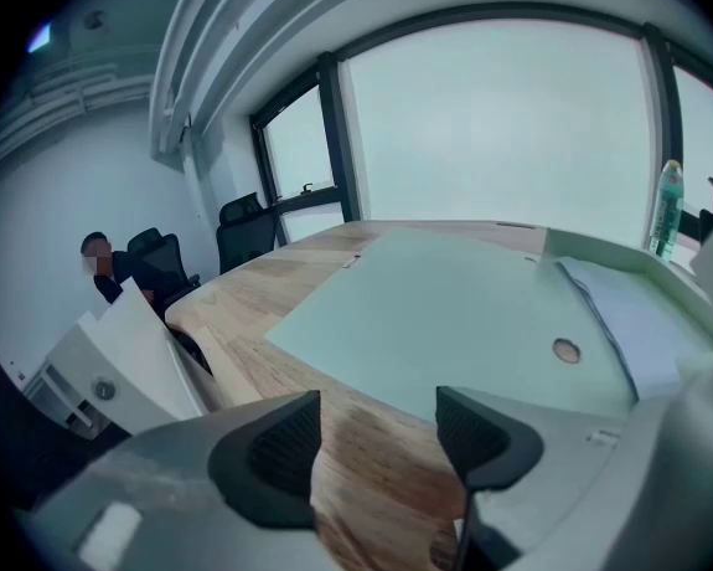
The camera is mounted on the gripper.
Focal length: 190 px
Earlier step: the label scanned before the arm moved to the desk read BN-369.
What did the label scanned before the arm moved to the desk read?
The label read BN-369.
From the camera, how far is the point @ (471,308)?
17.2 cm
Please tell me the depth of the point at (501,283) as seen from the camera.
19.9 cm
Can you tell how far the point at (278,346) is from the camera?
17.8 cm
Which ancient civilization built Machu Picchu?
The Inca
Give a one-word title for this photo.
Office
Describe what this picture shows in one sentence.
A fisheye view past two dark gripper jaws shows a wooden desk with a large pale sheet on it, a bottle at the right, big windows behind, and a person sitting near office chairs on the left.
